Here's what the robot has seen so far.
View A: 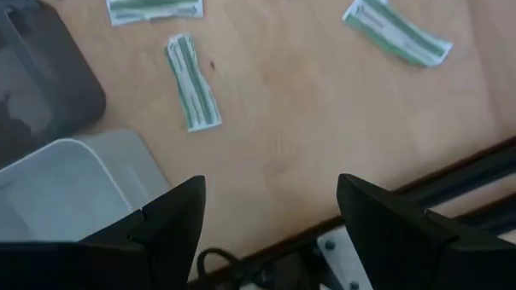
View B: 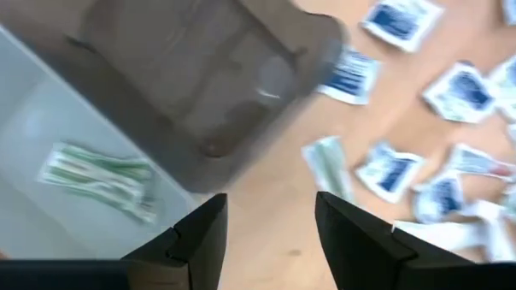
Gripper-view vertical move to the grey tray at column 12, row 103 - up
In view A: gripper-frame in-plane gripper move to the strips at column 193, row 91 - 57 mm left, then 6 mm up
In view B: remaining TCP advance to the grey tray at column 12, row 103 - 144 mm
